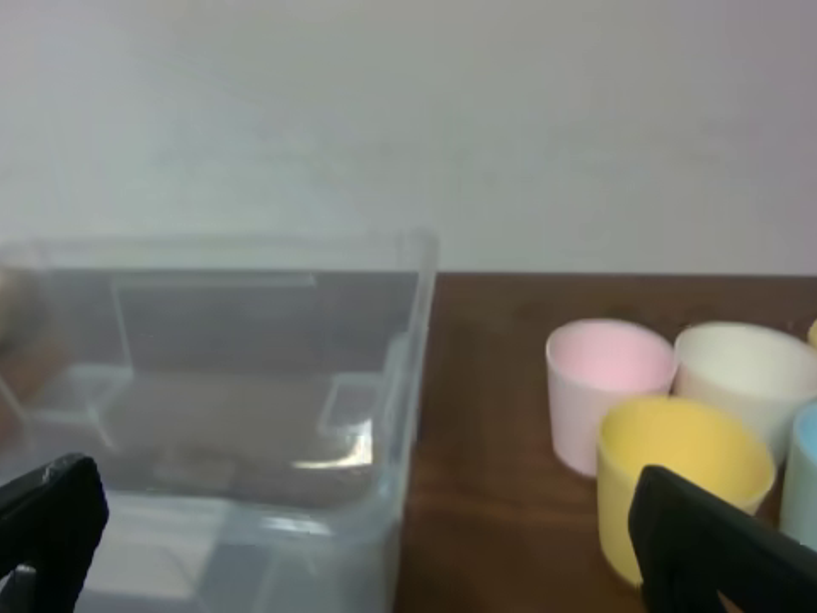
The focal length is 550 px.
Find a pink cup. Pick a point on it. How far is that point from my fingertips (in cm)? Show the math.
Where the fingertips would meet: pixel (358, 507), depth ~ 9.5 cm
Pink cup: pixel (611, 363), depth ~ 36.6 cm
Ahead = object depth - fingertip depth = 36.6 - 9.5 = 27.1 cm
Right of the fingertips ~ 16.8 cm
Down from the fingertips ~ 0.5 cm
Total distance = sqrt(ahead**2 + right**2 + down**2) = sqrt(27.1**2 + 16.8**2 + 0.5**2) = 31.9 cm
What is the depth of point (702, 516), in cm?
7.4
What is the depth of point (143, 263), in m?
0.455
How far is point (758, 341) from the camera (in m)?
0.341
